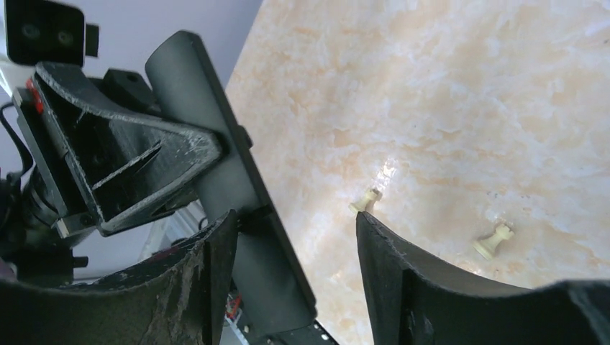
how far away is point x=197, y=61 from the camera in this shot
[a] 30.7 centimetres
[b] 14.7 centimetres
[b] 14.7 centimetres
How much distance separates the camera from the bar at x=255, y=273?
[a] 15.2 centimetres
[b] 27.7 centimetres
[a] 15.2 centimetres
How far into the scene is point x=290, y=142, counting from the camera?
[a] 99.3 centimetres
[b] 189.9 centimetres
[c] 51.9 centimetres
[c] 51.9 centimetres
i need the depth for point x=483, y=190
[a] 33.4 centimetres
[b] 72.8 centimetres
[a] 33.4 centimetres
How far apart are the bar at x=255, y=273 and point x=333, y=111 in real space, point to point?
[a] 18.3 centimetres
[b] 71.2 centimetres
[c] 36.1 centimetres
[c] 36.1 centimetres
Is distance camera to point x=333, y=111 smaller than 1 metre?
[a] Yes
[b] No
[a] Yes
